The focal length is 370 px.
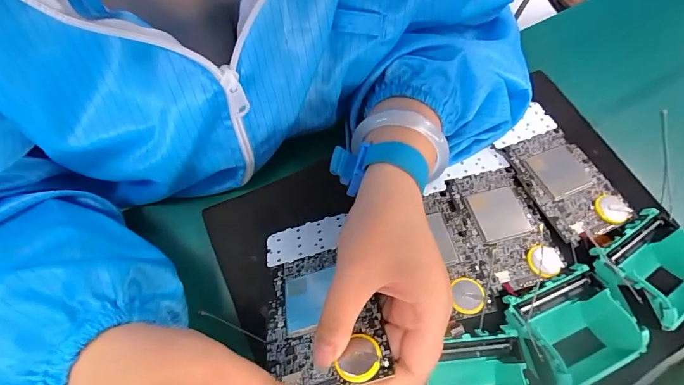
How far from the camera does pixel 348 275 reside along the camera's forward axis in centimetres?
18.9

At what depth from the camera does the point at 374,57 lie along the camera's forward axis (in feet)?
0.802

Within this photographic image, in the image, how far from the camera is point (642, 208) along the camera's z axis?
285mm

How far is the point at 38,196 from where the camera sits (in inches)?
9.11

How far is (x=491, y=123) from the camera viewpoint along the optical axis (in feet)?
0.935

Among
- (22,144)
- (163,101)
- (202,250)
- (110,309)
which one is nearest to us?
(110,309)

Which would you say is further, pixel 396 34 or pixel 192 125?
pixel 396 34

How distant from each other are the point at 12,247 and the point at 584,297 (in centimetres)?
35.3

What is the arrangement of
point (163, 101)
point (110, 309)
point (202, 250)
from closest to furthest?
1. point (110, 309)
2. point (163, 101)
3. point (202, 250)

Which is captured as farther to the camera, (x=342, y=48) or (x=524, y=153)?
(x=524, y=153)

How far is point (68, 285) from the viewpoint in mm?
172

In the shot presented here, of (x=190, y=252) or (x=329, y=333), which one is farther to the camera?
(x=190, y=252)

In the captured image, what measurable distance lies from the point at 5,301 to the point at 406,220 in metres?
0.191

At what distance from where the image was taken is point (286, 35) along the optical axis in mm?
211

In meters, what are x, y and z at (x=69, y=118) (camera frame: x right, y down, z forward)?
(-0.148, -0.040, 0.199)

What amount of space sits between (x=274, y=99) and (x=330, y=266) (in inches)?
4.50

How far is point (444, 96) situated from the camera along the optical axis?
0.857 feet

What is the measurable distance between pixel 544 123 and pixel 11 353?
0.389 m

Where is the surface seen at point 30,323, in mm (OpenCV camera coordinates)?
(-136, 57, 160)

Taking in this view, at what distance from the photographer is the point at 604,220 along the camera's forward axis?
28.3 cm

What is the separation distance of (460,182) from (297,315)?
6.64 inches

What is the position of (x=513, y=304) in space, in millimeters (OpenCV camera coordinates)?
(111, 73, 238)

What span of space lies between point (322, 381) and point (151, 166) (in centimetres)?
16.1
